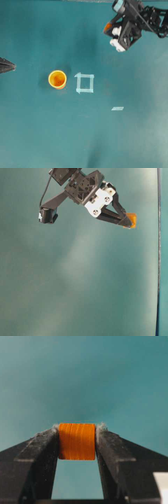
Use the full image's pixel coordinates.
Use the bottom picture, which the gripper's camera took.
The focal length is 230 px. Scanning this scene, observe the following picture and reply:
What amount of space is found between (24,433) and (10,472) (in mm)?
222

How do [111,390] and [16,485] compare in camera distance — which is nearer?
[16,485]

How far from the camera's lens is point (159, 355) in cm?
31.5

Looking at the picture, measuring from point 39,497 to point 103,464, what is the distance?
1.53 inches

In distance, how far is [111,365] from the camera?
0.314 m

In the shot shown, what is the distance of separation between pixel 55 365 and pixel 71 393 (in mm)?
47

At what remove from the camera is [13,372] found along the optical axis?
31.6 cm

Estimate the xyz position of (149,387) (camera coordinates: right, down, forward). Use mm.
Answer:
(88, -43, 305)

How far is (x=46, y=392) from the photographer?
308 millimetres

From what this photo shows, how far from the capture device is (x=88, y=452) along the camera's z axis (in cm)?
13.7

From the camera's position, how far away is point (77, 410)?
0.301 metres

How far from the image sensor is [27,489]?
3.27 inches

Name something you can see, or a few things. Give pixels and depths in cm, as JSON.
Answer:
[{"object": "block", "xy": [76, 441], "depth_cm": 13.8}]

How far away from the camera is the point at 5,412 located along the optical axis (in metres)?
0.303

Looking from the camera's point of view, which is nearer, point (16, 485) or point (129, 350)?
point (16, 485)

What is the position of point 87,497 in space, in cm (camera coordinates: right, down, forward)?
(0.4, 9.5, 27.5)

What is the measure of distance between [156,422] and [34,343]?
7.90 inches
